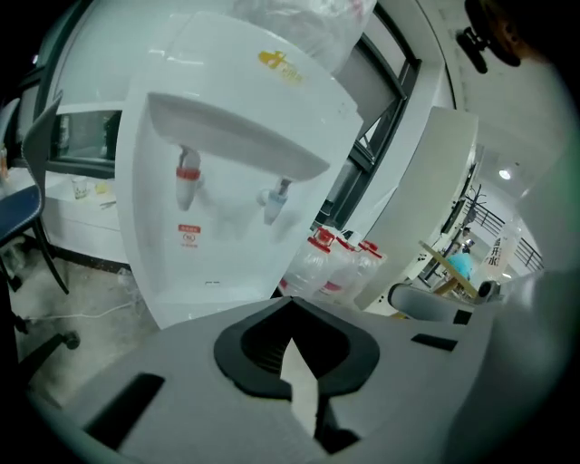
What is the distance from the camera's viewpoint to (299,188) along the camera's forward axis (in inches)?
9.08

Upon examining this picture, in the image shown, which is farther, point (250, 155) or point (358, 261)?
point (358, 261)

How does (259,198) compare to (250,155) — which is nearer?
(250,155)

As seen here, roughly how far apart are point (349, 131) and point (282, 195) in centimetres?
14.4

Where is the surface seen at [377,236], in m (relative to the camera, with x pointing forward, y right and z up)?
(1.010, 0.727, -0.061)

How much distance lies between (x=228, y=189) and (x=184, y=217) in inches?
3.18

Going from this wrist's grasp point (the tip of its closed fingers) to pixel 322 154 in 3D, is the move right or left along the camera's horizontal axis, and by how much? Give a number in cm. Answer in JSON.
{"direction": "right", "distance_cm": 3.9}

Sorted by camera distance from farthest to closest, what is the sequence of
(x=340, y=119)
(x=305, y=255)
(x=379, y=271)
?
(x=379, y=271) > (x=305, y=255) > (x=340, y=119)

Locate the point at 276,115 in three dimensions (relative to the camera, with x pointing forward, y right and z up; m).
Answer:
(0.125, -0.013, 0.126)

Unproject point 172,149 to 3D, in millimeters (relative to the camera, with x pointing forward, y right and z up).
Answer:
(122, -142, 99)

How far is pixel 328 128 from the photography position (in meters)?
0.155

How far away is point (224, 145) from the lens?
0.483ft

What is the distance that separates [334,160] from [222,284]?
0.331m

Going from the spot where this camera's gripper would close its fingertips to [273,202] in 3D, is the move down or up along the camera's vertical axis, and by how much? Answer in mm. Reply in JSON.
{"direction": "up", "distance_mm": 89}

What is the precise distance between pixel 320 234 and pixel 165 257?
0.577 metres

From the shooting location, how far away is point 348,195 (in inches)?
50.03

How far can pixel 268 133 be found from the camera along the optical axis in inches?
5.41

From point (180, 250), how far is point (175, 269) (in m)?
0.051

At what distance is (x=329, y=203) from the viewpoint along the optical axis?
0.918m

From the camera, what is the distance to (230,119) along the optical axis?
0.114 meters

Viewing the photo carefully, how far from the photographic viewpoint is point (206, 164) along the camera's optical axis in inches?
6.04

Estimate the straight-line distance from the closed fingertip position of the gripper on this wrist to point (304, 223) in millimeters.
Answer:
152

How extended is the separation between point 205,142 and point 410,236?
118.3 cm

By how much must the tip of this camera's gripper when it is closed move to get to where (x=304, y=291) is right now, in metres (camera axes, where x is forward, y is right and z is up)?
(0.539, 0.067, -0.257)

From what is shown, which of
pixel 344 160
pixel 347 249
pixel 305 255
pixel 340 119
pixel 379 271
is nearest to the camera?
pixel 340 119

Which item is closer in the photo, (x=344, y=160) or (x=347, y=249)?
(x=344, y=160)

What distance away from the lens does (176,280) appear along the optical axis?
0.221 metres
